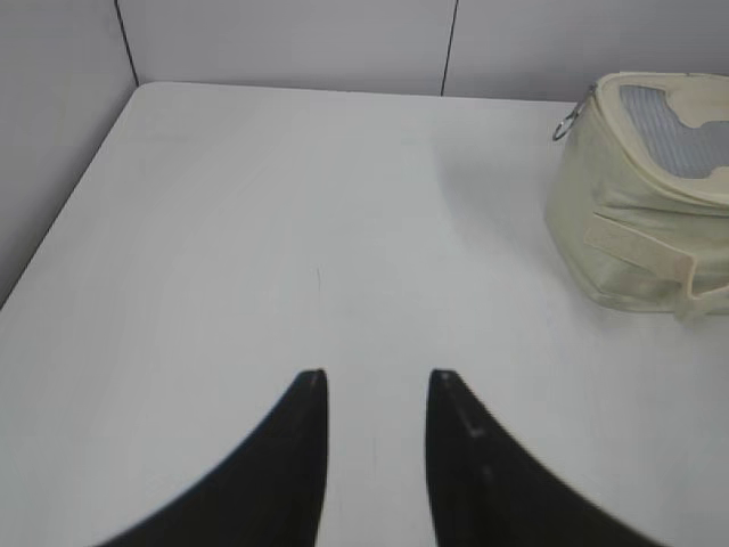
How far is the bag @ (638, 228) from where the picture was taken?
about 43.3 centimetres

How much further from the camera does the spot at pixel (340, 99) appear to be than the spot at pixel (370, 486)?
about 35.3 centimetres

I need the actual distance from the bag @ (638, 228) to the spot at pixel (284, 268), not the on-screen one.
about 29.6 centimetres

closest to cam between the spot at pixel (481, 446) and the spot at pixel (284, 268)?
the spot at pixel (481, 446)

Depth check: which is nearer the camera, the spot at pixel (15, 120) or the spot at pixel (710, 213)?
the spot at pixel (710, 213)

